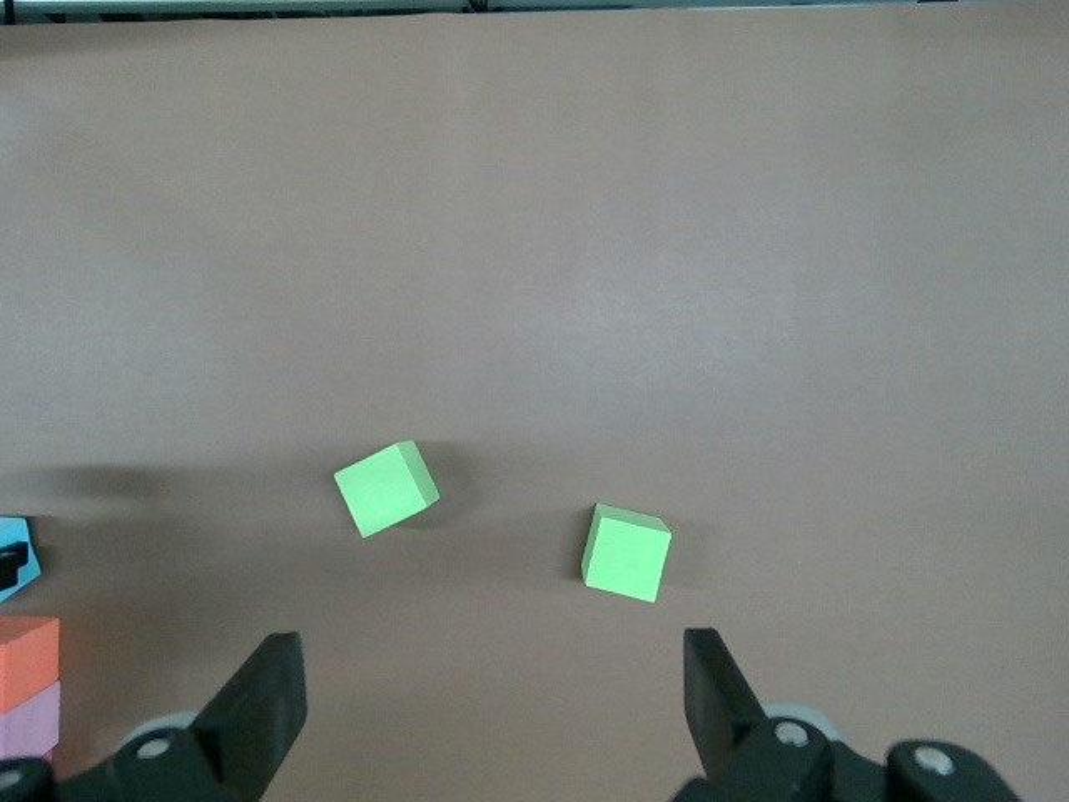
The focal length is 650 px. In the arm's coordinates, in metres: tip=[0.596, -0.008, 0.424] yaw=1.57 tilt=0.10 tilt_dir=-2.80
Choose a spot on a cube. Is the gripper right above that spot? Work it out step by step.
Cube: pixel (388, 485)
Spot straight below the gripper: (538, 459)
Error right in the image ≈ -0.122 m
Error up in the image ≈ -0.013 m
Image right, in the arm's axes = (cos(yaw), sin(yaw)) = (cos(1.57), sin(1.57)) = (0.001, 1.000)
Image up, in the arm's axes = (-sin(yaw), cos(yaw)) = (-1.000, 0.001)
Move = error right * image right + error up * image up = -0.122 * (0.001, 1.000) + (-0.013) * (-1.000, 0.001) = (0.013, -0.122) m
Target = tip + move = (0.596, -0.008) + (0.013, -0.122) = (0.609, -0.130) m
Length of the move = sqrt(0.013^2 + (-0.122)^2) = 0.123 m
Lined up (within 0.02 m)? 0.123 >= 0.02, so no
